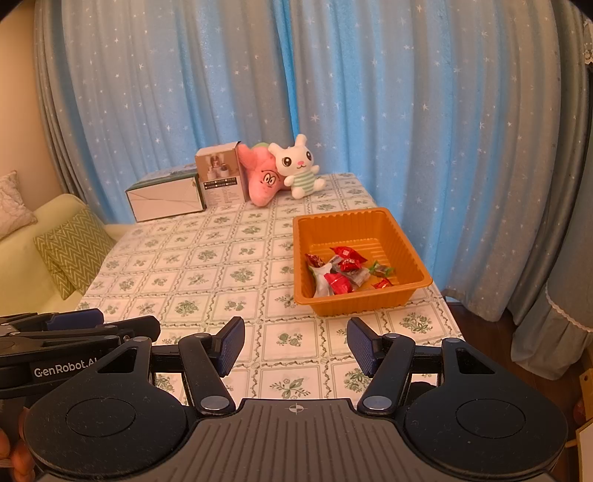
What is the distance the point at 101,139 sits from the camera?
115.9 centimetres

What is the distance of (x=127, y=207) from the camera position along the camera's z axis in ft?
4.57

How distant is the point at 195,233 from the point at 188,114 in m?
0.64

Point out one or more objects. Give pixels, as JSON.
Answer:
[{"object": "snacks", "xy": [343, 273]}]

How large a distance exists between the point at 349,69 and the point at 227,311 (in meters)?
0.88

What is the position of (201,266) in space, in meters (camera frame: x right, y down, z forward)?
(-0.216, 0.022, 0.616)

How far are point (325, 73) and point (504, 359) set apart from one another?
1.46m

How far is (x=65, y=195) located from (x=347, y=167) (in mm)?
1616

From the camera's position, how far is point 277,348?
16.17 inches

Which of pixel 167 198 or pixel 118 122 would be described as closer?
pixel 167 198

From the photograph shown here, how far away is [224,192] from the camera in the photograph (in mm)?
855

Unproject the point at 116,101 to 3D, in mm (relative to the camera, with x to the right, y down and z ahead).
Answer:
(-885, -772, 1010)

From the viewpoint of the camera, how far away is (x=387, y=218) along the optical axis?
0.57 meters

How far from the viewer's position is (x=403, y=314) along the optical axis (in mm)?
428

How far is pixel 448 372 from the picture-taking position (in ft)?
0.21

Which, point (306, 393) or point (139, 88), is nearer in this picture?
point (306, 393)

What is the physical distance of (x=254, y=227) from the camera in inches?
28.78
